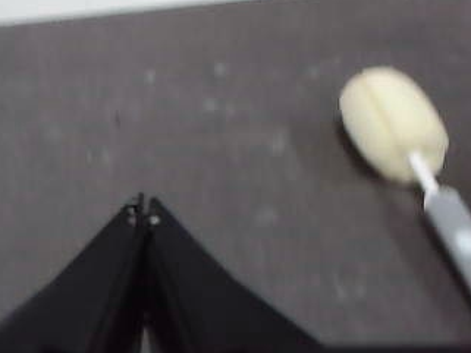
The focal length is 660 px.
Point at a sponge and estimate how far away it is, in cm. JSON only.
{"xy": [391, 119], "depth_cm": 41.0}
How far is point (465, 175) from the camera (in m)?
0.42
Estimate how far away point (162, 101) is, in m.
0.56
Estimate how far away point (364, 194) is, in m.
0.41
